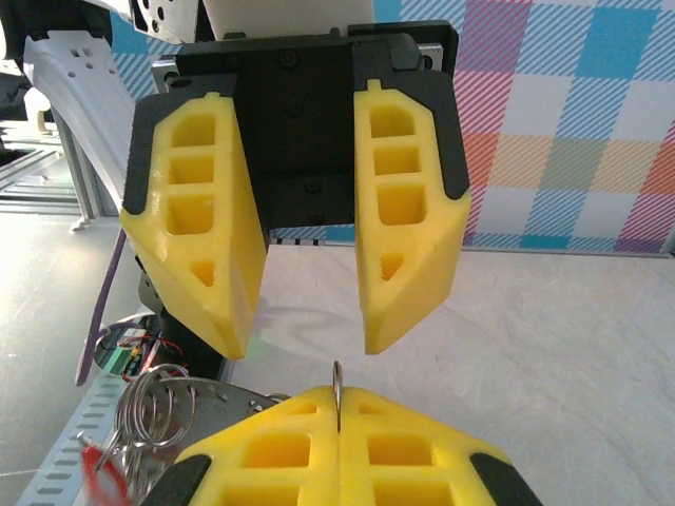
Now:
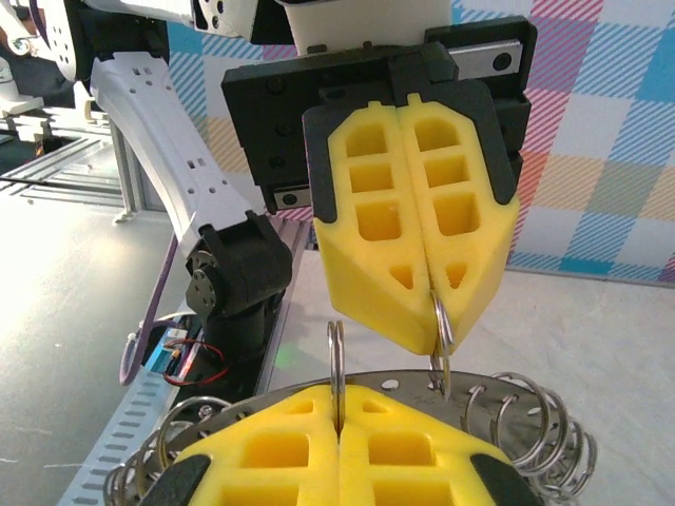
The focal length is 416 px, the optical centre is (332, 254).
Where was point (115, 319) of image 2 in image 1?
[72, 325]
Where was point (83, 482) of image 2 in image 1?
[39, 487]
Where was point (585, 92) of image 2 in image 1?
[528, 72]
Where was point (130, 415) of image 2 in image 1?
[88, 418]
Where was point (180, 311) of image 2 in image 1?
[140, 312]
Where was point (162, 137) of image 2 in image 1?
[102, 134]
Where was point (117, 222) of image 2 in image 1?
[74, 231]
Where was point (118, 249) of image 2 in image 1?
[75, 256]
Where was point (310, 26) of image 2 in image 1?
moved
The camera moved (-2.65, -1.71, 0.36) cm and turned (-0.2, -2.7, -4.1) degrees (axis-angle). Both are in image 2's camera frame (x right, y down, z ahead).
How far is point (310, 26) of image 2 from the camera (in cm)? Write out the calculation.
In image 1: it moved, so can't triangulate
Depth by eye ~ 12.9 cm
